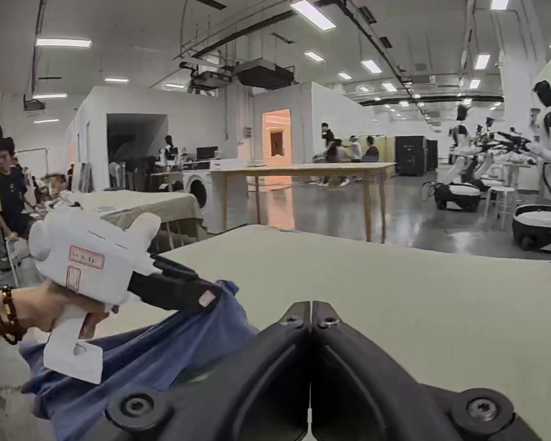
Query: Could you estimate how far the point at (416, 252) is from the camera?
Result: 87.1 centimeters
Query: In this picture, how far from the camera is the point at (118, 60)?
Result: 608.8 centimeters
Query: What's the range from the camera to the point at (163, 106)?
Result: 652.6 centimeters
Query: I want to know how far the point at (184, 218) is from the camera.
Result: 204.6 centimeters
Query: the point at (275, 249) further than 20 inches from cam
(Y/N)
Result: Y
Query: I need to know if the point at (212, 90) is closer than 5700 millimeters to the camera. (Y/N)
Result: N
